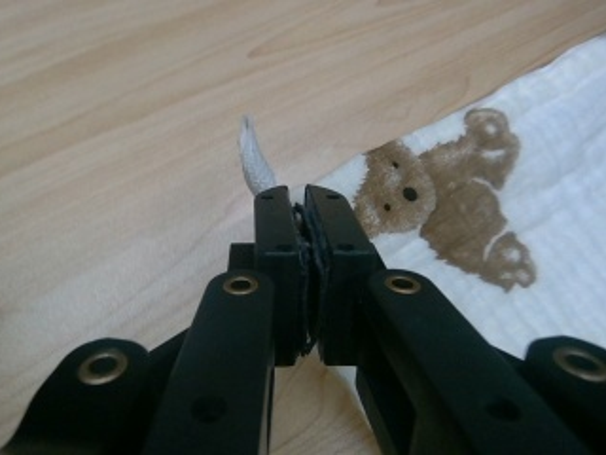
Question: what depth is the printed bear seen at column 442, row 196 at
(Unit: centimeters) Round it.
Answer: about 16 centimeters

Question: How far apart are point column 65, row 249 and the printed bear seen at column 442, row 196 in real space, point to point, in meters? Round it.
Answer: about 0.14 meters

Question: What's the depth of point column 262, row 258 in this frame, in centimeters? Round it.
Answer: about 8 centimeters

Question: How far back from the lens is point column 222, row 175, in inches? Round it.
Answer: about 6 inches

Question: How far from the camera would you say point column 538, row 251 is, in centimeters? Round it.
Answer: about 17 centimeters

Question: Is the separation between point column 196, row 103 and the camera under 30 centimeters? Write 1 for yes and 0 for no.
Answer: 1

